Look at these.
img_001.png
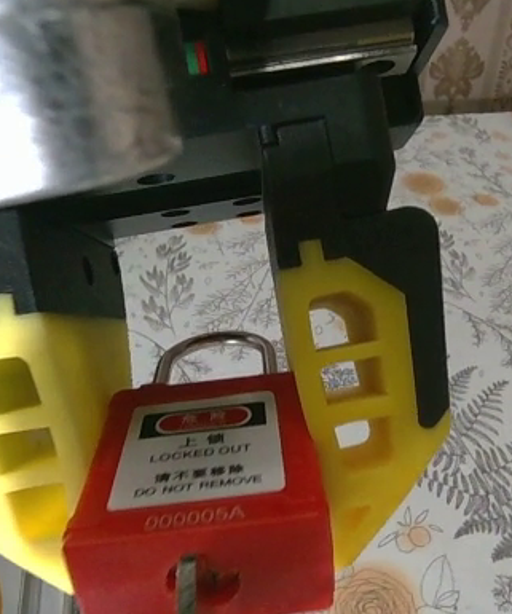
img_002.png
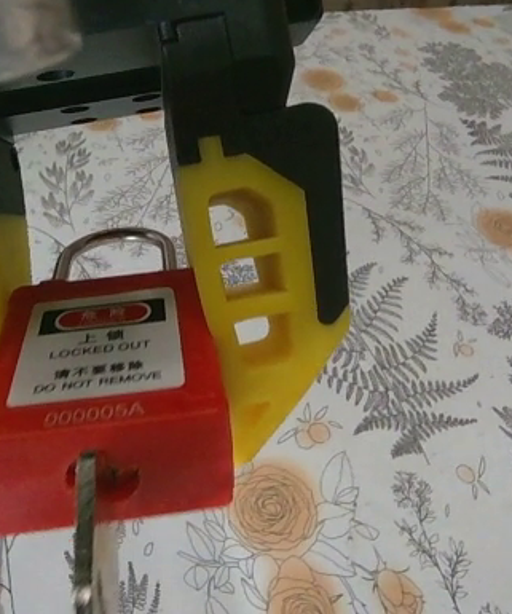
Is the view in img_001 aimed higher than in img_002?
yes

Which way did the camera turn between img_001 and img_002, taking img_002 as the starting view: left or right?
left

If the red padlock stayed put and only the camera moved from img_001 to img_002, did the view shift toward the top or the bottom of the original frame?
the bottom

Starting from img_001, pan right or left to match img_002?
right

